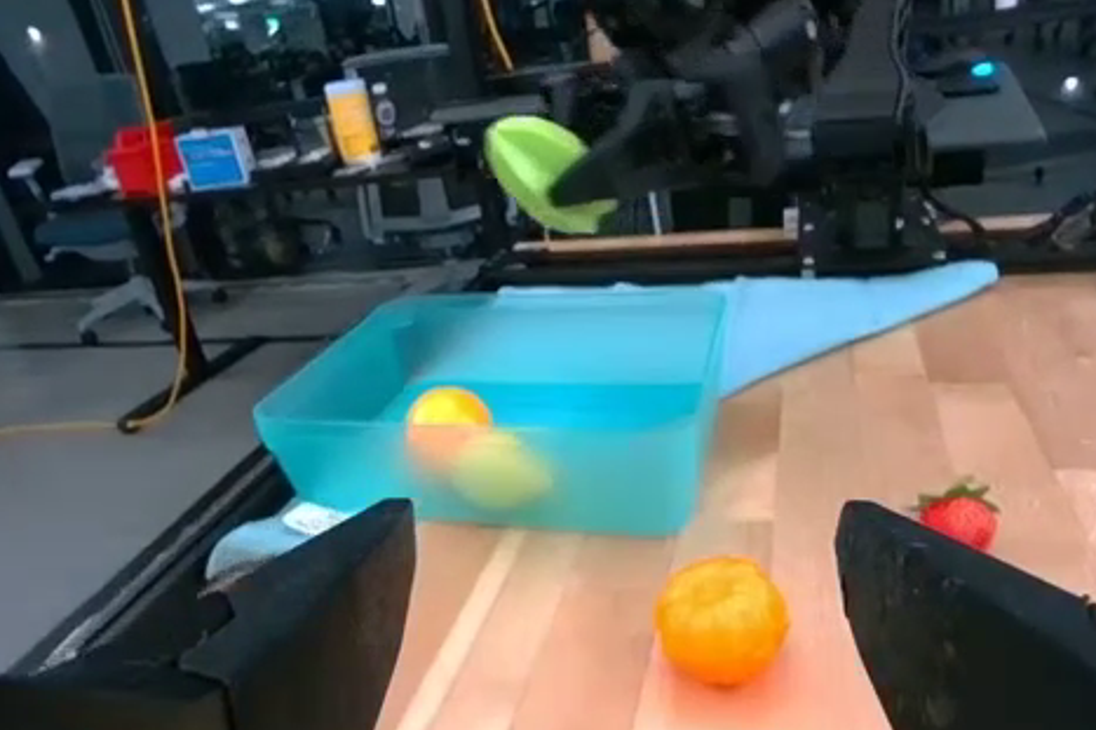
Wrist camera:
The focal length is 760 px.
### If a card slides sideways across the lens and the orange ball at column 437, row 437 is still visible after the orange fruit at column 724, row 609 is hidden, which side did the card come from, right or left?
right

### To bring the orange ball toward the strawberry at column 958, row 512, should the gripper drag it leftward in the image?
no

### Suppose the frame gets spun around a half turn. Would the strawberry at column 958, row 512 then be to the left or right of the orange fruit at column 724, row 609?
left

